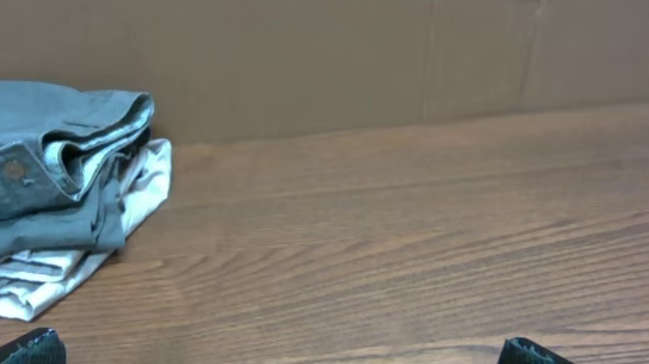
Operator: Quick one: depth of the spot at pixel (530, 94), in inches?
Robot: The camera is 25.9 in from the spot at pixel (530, 94).
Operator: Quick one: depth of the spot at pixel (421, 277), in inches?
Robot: The camera is 14.3 in from the spot at pixel (421, 277).
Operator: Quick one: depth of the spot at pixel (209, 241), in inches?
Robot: The camera is 16.1 in from the spot at pixel (209, 241).
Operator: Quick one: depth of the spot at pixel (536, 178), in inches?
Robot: The camera is 19.6 in from the spot at pixel (536, 178).
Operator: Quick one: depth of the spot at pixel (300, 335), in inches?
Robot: The camera is 12.3 in from the spot at pixel (300, 335).
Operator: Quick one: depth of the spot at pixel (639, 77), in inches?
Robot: The camera is 26.6 in from the spot at pixel (639, 77).
